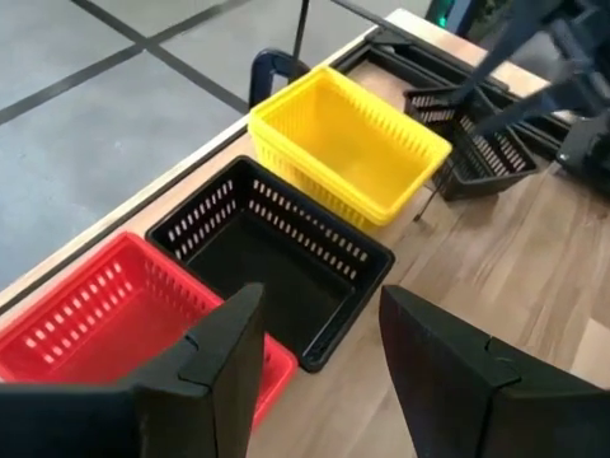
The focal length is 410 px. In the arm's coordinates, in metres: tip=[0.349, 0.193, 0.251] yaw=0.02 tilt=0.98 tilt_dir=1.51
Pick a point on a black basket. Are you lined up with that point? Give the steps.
Black basket: at (248, 233)
Going straight down, the gripper lands at: (267, 454)
Offset right in the image: about -0.029 m
Offset up in the image: about 0.197 m
Image right, in the arm's axes = (cos(yaw), sin(yaw)) = (cos(0.02), sin(0.02)) = (1.000, 0.020)
Image up, in the arm's axes = (-sin(yaw), cos(yaw)) = (-0.020, 1.000)
Move = offset right * image right + offset up * image up = -0.029 * (1.000, 0.020) + 0.197 * (-0.020, 1.000) = (-0.033, 0.196) m
Goal = tip + move = (0.349, 0.193) + (-0.033, 0.196) = (0.316, 0.389) m
Distance to move = sqrt((-0.033)^2 + 0.196^2) = 0.199 m
Lined up (within 0.02 m)? 0.199 >= 0.02, so no
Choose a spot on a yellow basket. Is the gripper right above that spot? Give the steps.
Yellow basket: at (342, 145)
Going straight down, the gripper lands at: (267, 454)
Offset right in the image: about 0.064 m
Offset up in the image: about 0.287 m
Image right, in the arm's axes = (cos(yaw), sin(yaw)) = (cos(0.02), sin(0.02)) = (1.000, 0.020)
Image up, in the arm's axes = (-sin(yaw), cos(yaw)) = (-0.020, 1.000)
Move = offset right * image right + offset up * image up = 0.064 * (1.000, 0.020) + 0.287 * (-0.020, 1.000) = (0.058, 0.288) m
Goal = tip + move = (0.349, 0.193) + (0.058, 0.288) = (0.407, 0.481) m
Distance to move = sqrt(0.058^2 + 0.288^2) = 0.294 m
Lined up (within 0.02 m)? 0.294 >= 0.02, so no
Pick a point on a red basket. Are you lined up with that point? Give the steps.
Red basket: at (118, 311)
Going straight down, the gripper lands at: (267, 454)
Offset right in the image: about -0.131 m
Offset up in the image: about 0.100 m
Image right, in the arm's axes = (cos(yaw), sin(yaw)) = (cos(0.02), sin(0.02)) = (1.000, 0.020)
Image up, in the arm's axes = (-sin(yaw), cos(yaw)) = (-0.020, 1.000)
Move = offset right * image right + offset up * image up = -0.131 * (1.000, 0.020) + 0.100 * (-0.020, 1.000) = (-0.133, 0.097) m
Goal = tip + move = (0.349, 0.193) + (-0.133, 0.097) = (0.216, 0.290) m
Distance to move = sqrt((-0.133)^2 + 0.097^2) = 0.165 m
Lined up (within 0.02 m)? 0.165 >= 0.02, so no
